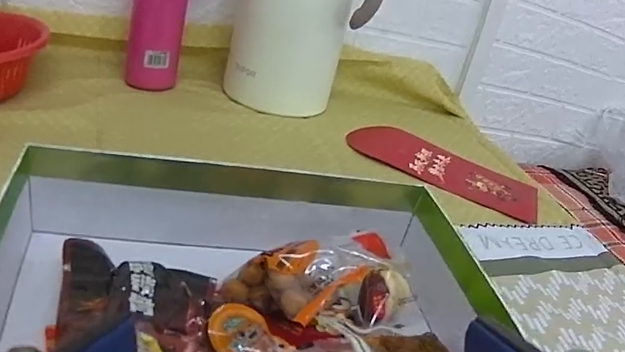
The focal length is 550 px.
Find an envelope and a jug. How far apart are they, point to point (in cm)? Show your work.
Envelope: pixel (443, 174), depth ≈ 58.1 cm
Jug: pixel (293, 11), depth ≈ 57.2 cm
Gap in the image plane ≈ 24.0 cm
Depth gap = 58.1 − 57.2 = 0.9 cm
Straight-line distance = √(gap in the image plane² + depth gap²) = √(24.0² + 0.9²) = 24.0 cm
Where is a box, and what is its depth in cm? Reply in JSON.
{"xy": [1, 209], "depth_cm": 25.7}
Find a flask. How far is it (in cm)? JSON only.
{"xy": [162, 4], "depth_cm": 55.8}
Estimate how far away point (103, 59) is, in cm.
61.7
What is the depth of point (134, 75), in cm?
59.3
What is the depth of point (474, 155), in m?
0.66
